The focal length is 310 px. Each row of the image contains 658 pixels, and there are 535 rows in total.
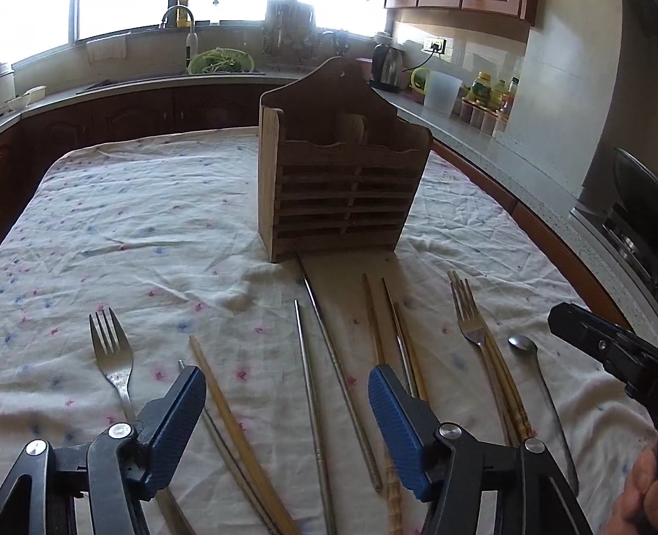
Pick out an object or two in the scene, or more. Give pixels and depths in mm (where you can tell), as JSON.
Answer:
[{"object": "wok", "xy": [654, 211]}, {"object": "fork", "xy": [112, 347], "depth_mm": 181}, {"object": "spoon", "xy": [525, 347], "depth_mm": 258}, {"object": "wooden utensil holder", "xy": [340, 185], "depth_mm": 265}, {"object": "white flowered cloth", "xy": [148, 236], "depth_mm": 286}]

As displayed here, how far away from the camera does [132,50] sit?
1114 mm

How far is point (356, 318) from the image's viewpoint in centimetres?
25.7

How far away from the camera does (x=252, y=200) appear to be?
370 millimetres

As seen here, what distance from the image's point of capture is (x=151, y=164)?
16.34 inches

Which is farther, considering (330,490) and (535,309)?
(535,309)

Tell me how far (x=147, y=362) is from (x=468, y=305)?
0.294m

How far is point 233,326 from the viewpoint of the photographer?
22.5 centimetres

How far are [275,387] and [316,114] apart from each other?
23.8 centimetres

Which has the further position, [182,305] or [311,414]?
[182,305]

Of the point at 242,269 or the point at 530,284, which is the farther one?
the point at 530,284

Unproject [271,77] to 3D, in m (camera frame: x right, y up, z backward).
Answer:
(-0.201, 0.760, -1.067)

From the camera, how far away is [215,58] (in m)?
1.171

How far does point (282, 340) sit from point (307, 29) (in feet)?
5.360

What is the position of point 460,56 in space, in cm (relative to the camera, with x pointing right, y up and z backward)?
(69.5, 105.1, -120.3)

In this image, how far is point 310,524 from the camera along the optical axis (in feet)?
0.428

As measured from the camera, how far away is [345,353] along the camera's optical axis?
0.228 meters

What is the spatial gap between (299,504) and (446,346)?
0.175 m
